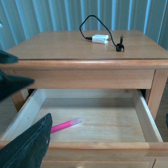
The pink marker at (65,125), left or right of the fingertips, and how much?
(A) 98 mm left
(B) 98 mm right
A

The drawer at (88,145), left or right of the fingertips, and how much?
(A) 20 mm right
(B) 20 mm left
B

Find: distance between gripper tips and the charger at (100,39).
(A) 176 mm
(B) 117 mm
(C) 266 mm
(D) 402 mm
D

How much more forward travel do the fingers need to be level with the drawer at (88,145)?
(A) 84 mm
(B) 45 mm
A

